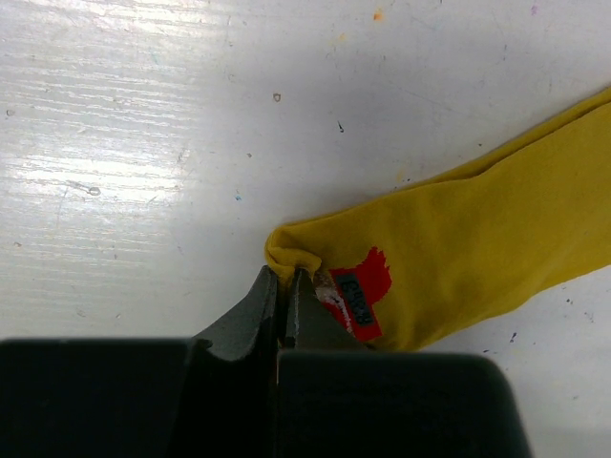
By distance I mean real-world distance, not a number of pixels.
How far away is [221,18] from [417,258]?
0.118 m

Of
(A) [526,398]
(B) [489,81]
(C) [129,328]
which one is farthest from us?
(A) [526,398]

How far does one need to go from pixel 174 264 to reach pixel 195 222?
0.021 meters

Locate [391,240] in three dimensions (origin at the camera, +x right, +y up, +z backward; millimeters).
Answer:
(37, -4, -158)

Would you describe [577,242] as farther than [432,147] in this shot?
Yes

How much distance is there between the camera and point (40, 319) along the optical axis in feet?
0.504

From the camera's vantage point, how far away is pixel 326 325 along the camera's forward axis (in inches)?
3.46

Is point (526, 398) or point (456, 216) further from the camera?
point (526, 398)

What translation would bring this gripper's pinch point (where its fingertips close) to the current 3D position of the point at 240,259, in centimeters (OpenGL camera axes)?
(-2.1, 0.6, -0.6)

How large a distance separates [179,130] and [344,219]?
0.070 metres

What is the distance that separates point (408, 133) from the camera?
144mm

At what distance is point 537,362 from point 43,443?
23.9cm

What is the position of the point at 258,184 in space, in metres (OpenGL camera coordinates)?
(-0.018, 0.018, -0.144)

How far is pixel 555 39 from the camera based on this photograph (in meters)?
0.137

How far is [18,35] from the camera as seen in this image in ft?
0.375

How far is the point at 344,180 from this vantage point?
0.148 metres

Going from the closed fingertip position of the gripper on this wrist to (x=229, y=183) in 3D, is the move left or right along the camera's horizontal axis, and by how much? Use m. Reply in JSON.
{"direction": "left", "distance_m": 0.022}

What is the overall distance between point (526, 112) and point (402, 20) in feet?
0.207

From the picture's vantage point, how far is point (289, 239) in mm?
151

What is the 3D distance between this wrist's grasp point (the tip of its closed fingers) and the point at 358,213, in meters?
0.037

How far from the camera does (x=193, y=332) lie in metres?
0.166

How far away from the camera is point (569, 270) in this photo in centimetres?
17.8

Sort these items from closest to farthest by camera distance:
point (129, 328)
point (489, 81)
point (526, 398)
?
point (489, 81) → point (129, 328) → point (526, 398)

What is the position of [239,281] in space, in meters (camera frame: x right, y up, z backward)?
(-0.028, -0.021, -0.159)

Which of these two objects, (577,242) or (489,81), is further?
(577,242)

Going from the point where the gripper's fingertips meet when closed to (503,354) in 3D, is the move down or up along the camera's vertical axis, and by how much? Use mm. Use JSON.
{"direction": "down", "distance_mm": 49}

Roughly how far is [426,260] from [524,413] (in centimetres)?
13.9
